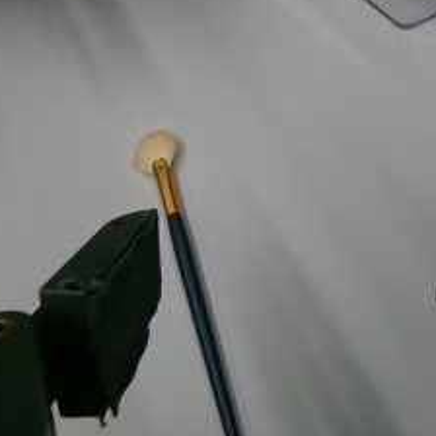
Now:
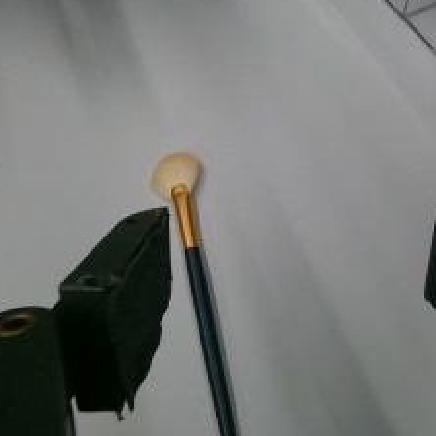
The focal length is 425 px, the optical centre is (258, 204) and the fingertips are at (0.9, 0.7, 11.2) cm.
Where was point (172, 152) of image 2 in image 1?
[153, 130]
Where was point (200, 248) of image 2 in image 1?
[183, 218]
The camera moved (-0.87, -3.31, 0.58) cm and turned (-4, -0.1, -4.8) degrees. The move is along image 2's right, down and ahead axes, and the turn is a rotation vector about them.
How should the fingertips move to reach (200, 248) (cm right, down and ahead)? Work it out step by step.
Same point in image 1: (183, 218)
Lens distortion: small
With the camera's turn undone = (183, 218) rotated by (4, 0.1, 4.8) degrees = (184, 182)
Disparity in y = 182 - 248 = -66 px
Pixels from centre = 182 - 204 = -22 px
Depth = (focal length · move down - pixels from centre · move ahead) / disparity = (425 · (-3.31) - (-22) · 0.58) / (-66) = (-1406.75 - (-12.76)) / (-66) = -1393.99 / (-66) = 21.1 cm
Right of the camera = (x - centre x) · depth / focal length = (200 - 258) · 21.1 / 425 = -2.9 cm
Down from the camera = (y - centre y) · depth / focal length = (248 - 204) · 21.1 / 425 = 2.2 cm
From the fingertips = (right, down, depth) - fingertips = (-2.9, 2.2, 21.1) - (0.9, 0.7, 11.2) = (-3.8, 1.5, 9.9) cm
Between the fingers? no
